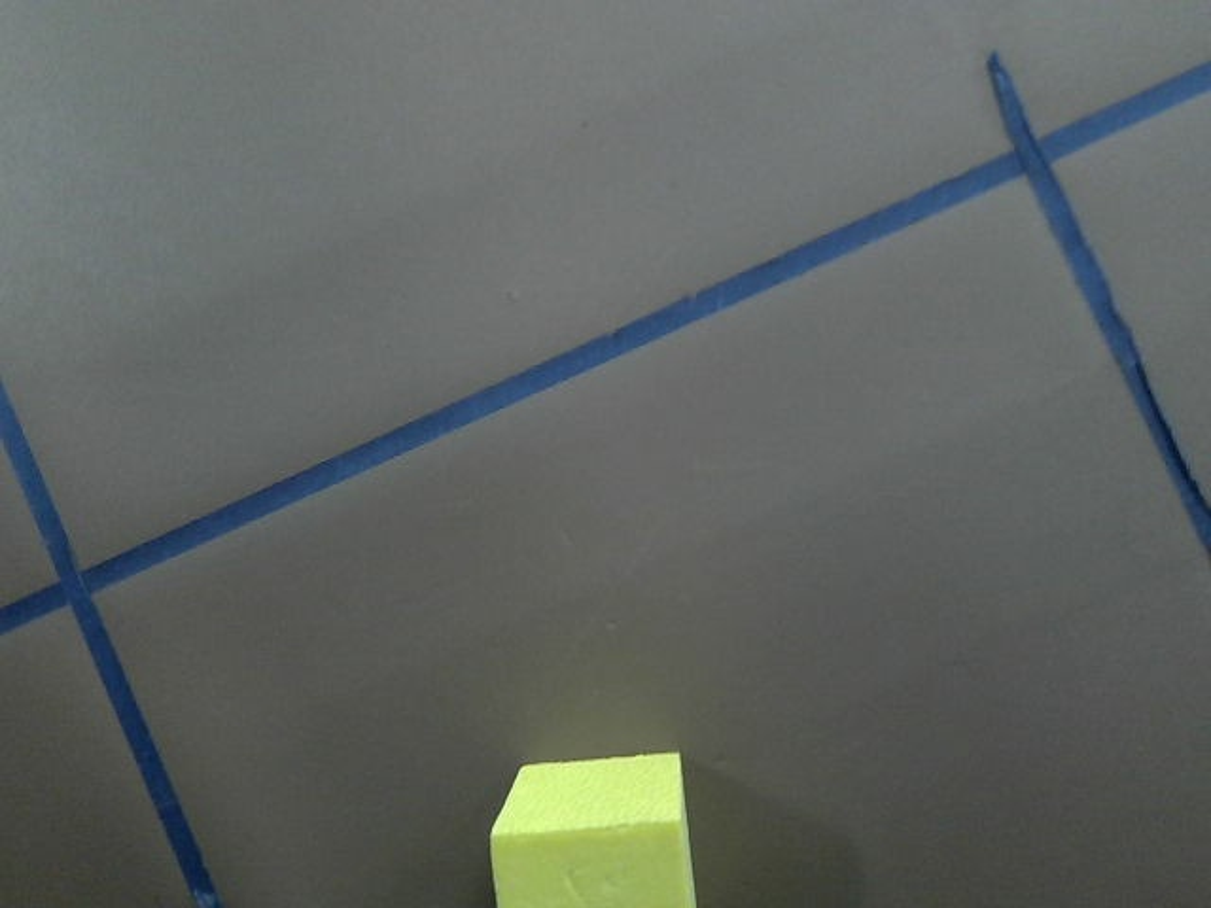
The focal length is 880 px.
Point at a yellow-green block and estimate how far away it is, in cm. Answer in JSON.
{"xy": [591, 833], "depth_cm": 27.3}
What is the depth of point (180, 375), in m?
0.346
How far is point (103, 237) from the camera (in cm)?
34.9
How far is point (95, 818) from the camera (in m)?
0.348
